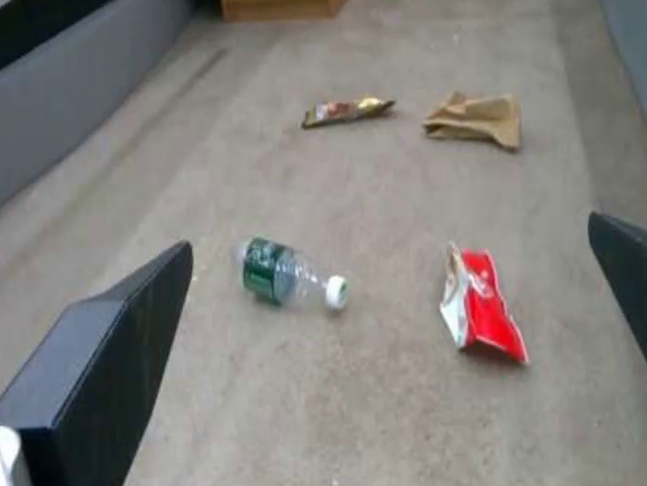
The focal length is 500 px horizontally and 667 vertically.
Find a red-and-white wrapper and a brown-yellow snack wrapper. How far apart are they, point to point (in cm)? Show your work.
Red-and-white wrapper: pixel (482, 313), depth ≈ 59.3 cm
Brown-yellow snack wrapper: pixel (348, 110), depth ≈ 108.5 cm
Difference across the image ≈ 28.5 cm
Depth difference = 108.5 − 59.3 = 49.2 cm
Total distance = √(difference across the image² + depth difference²) = √(28.5² + 49.2²) = 56.9 cm
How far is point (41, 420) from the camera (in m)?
0.072
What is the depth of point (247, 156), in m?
1.034
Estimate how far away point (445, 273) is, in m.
0.715
